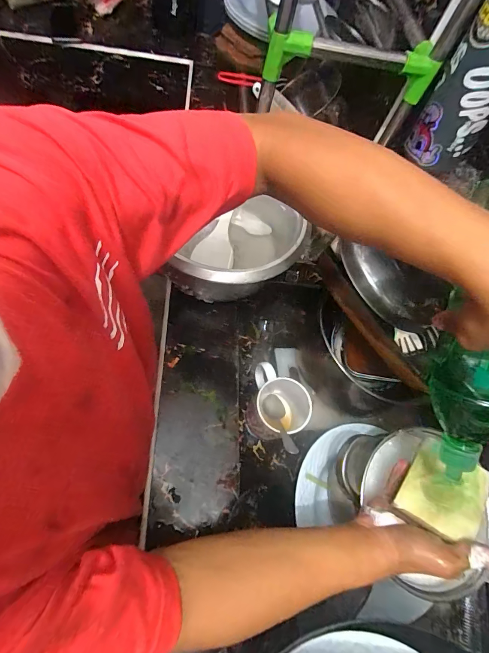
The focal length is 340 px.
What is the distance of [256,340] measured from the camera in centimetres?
64.5

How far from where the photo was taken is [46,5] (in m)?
0.922

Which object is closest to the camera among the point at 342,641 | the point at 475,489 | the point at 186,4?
the point at 342,641

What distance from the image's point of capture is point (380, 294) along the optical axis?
1.795ft

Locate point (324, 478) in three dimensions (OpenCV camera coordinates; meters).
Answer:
(0.120, 0.232, 0.530)

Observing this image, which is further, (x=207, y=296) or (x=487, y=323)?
(x=207, y=296)

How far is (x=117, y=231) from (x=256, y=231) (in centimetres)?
35.1

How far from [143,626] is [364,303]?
476 mm

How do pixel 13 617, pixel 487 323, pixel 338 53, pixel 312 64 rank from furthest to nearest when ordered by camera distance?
pixel 312 64 > pixel 338 53 > pixel 487 323 > pixel 13 617

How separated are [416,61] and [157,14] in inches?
36.15

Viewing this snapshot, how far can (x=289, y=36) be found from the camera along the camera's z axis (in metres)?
0.444

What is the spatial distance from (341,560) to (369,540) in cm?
4.0

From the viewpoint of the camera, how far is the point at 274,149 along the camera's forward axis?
0.279 metres

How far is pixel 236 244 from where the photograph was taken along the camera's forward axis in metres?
0.589

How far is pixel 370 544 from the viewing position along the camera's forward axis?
35.6 cm

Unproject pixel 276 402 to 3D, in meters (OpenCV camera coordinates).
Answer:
(0.052, 0.129, 0.583)

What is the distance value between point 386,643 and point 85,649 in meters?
0.280

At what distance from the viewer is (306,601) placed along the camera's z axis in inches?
12.28

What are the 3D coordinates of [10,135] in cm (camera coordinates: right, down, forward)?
(-14.9, -12.1, 20.7)

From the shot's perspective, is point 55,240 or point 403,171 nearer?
point 55,240

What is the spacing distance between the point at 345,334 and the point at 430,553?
369 millimetres

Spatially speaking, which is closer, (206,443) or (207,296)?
(206,443)

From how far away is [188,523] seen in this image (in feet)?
1.391
